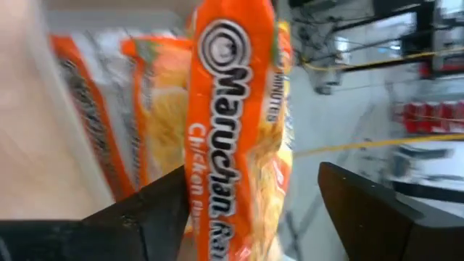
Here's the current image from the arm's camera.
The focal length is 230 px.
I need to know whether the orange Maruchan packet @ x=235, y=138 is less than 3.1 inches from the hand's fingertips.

Yes

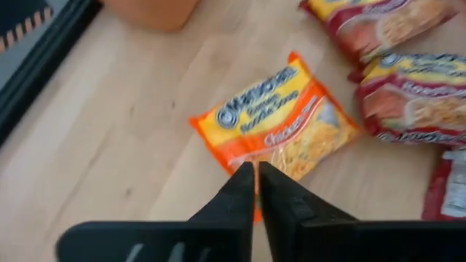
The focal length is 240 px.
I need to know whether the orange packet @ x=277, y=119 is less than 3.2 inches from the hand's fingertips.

No

